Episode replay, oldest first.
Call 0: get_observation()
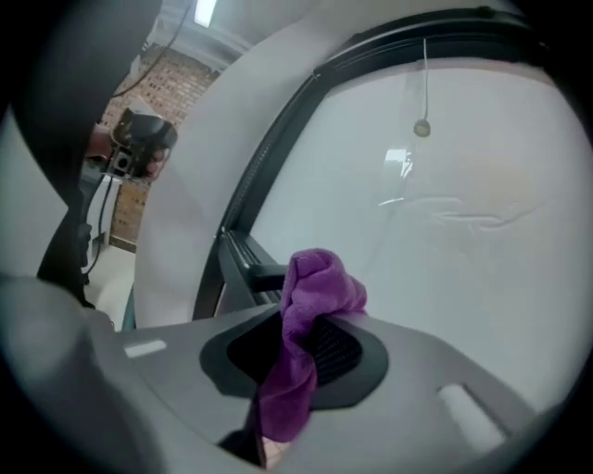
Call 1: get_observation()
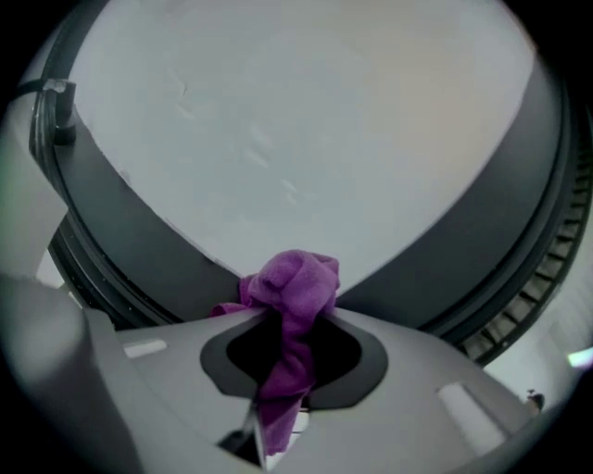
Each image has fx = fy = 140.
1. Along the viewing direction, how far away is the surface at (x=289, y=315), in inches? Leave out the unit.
3.4
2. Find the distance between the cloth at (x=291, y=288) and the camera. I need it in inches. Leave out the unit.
3.5
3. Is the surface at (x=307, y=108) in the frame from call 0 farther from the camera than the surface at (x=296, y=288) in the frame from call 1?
yep
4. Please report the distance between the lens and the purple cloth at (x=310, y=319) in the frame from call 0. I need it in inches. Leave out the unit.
3.3
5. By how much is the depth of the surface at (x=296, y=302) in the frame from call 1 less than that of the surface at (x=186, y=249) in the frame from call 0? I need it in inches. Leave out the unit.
14.9
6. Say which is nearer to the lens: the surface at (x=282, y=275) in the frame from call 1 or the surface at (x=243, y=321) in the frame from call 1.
surface at (x=243, y=321) in the frame from call 1
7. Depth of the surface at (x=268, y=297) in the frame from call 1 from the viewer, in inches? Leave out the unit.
3.6
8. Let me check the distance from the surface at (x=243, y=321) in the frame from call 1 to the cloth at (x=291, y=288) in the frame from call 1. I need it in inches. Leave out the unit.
1.4
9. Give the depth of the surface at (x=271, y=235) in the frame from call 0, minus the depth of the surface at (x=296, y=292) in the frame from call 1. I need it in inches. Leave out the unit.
13.1
